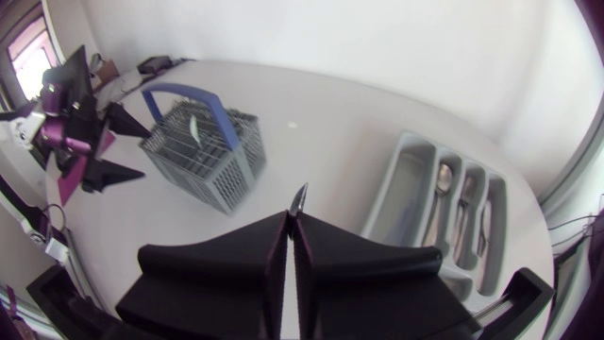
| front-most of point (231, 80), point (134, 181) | point (134, 181) |
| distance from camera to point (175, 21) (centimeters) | 78.0 |
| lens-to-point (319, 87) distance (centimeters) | 62.9 |
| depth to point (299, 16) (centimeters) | 56.4 |
